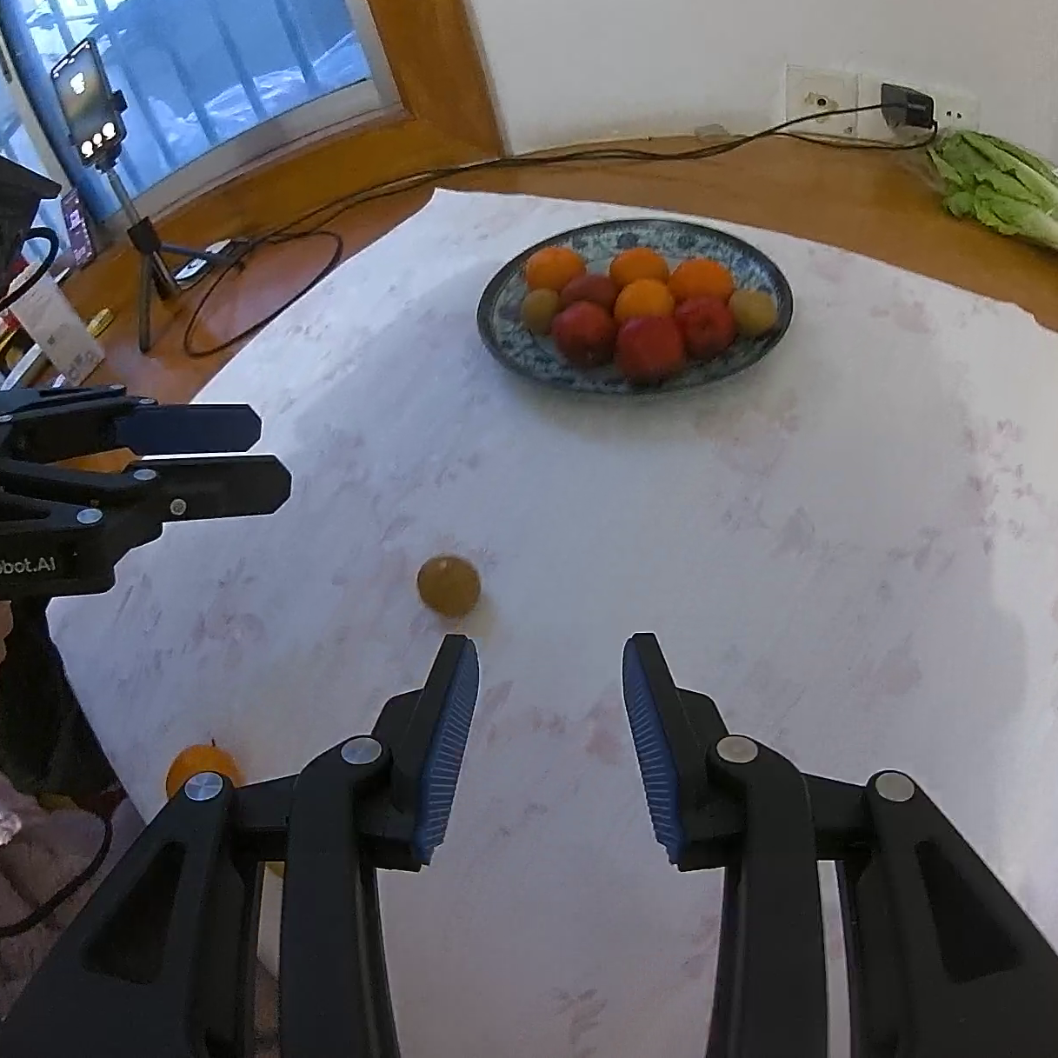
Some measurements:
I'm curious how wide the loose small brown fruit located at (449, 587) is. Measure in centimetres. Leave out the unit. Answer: 2.5
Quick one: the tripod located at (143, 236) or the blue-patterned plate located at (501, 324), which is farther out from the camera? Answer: tripod
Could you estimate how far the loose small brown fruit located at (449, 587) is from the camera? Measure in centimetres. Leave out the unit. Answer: 19.4
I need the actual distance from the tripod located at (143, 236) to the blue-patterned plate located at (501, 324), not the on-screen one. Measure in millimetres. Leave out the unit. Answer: 506
